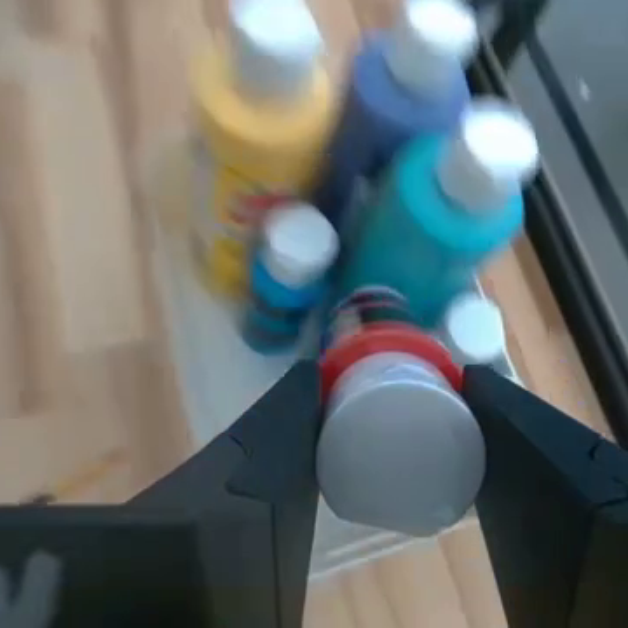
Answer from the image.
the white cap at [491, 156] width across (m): 0.03
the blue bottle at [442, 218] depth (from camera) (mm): 191
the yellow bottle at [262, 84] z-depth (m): 0.19
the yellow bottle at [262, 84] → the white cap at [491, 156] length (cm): 8
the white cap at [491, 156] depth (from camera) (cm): 18
